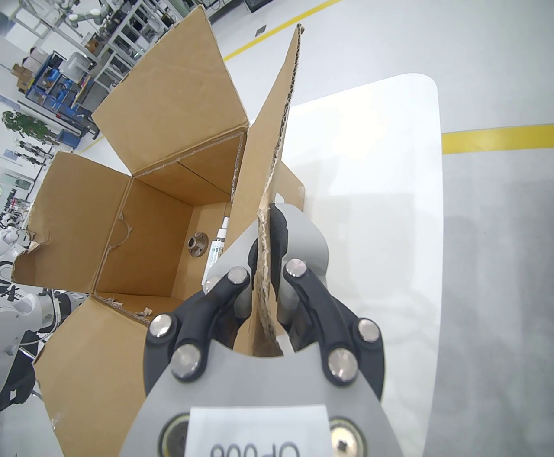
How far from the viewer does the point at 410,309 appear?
0.224 metres

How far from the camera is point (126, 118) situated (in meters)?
0.318

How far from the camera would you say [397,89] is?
315 mm

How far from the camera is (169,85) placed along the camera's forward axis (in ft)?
0.838

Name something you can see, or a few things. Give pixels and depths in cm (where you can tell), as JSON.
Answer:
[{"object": "small white spray bottle", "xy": [215, 248]}, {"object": "box", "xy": [151, 225], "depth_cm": 43.6}, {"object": "metal fitting", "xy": [196, 244], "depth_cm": 44.5}]

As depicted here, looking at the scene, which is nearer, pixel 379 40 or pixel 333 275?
pixel 333 275

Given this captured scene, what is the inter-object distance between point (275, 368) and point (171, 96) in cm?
31.7

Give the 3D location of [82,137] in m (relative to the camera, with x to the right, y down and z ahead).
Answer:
(-4.467, -2.056, 4.859)

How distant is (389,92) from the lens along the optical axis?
0.321 metres

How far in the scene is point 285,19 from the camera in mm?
1841

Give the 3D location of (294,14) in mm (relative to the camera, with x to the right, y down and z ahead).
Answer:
(268, -1931, 1792)

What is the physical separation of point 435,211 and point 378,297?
12.6cm

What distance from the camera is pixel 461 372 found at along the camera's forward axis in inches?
21.59

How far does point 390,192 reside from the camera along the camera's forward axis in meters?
0.276

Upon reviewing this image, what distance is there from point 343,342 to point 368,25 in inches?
74.53

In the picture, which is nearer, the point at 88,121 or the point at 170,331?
the point at 170,331

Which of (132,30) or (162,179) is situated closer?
(162,179)

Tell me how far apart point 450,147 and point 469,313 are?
1.985ft
